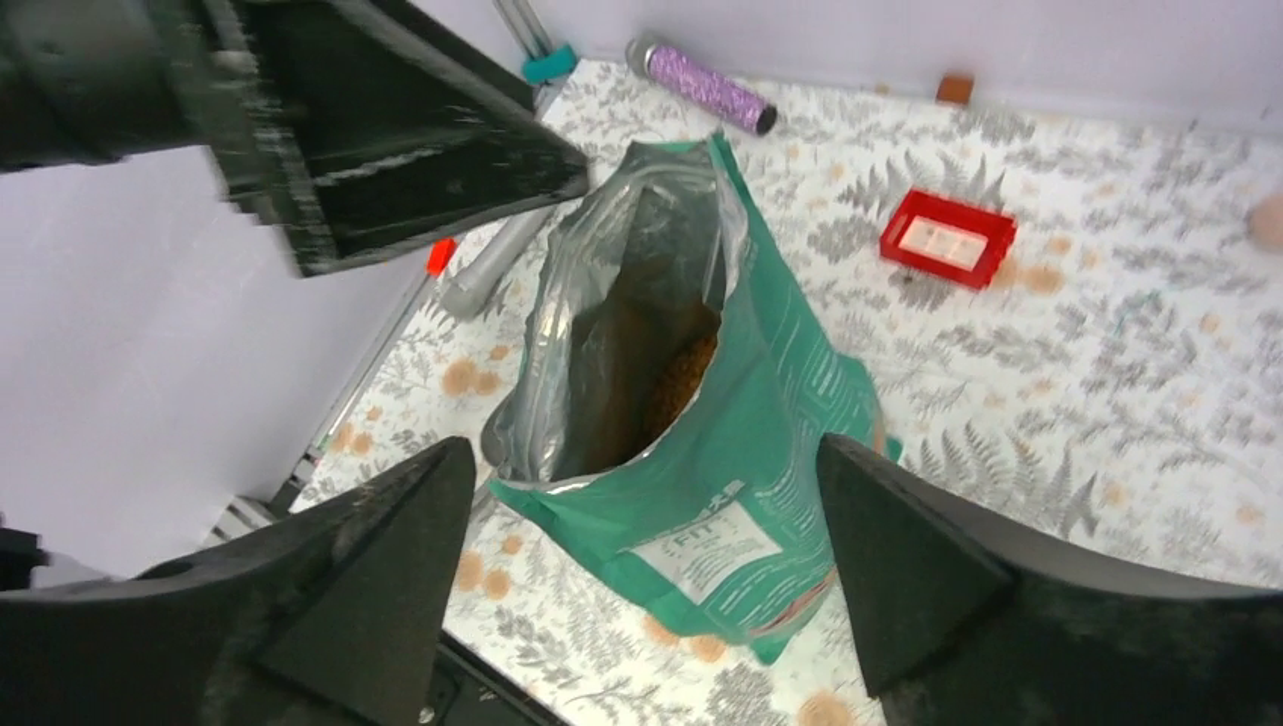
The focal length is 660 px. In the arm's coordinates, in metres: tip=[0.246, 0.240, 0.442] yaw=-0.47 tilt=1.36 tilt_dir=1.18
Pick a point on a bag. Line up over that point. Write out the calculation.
Bag: pixel (683, 515)
Going straight down, the gripper lands at: (843, 631)
Error right in the image ≈ -0.029 m
Error up in the image ≈ 0.017 m
Image right, in the arm's axes = (cos(yaw), sin(yaw)) = (cos(-0.47), sin(-0.47)) = (0.892, -0.453)
Image up, in the arm's axes = (-sin(yaw), cos(yaw)) = (0.453, 0.892)
Move = error right * image right + error up * image up = -0.029 * (0.892, -0.453) + 0.017 * (0.453, 0.892) = (-0.018, 0.028) m
Target = tip + move = (0.246, 0.240) + (-0.018, 0.028) = (0.228, 0.268) m
Length of the move = sqrt((-0.018)^2 + 0.028^2) = 0.033 m
Already lined up (within 0.02 m)? 0.033 >= 0.02, so no
